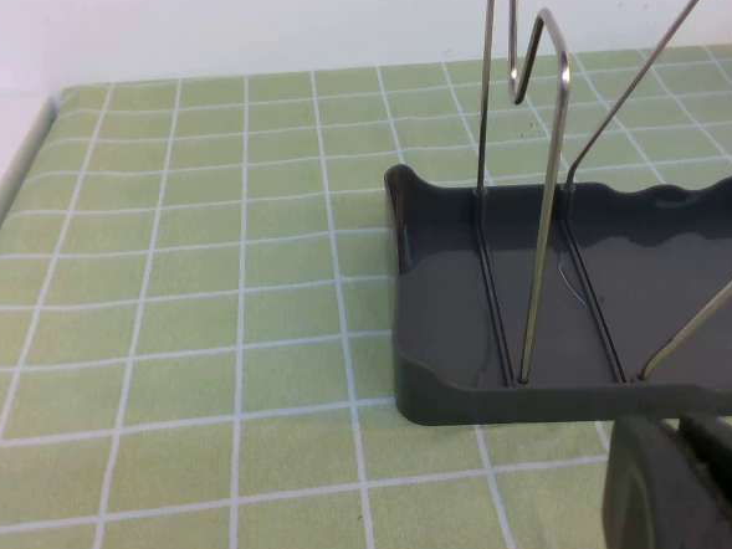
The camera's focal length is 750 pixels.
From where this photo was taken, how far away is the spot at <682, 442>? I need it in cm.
9.9 cm
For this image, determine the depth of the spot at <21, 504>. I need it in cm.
29.6 cm
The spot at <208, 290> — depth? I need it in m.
0.396 m
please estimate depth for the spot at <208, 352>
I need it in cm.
36.0 cm
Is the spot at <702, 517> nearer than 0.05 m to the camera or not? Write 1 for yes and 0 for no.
0
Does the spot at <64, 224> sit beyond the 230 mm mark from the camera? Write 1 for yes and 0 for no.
1
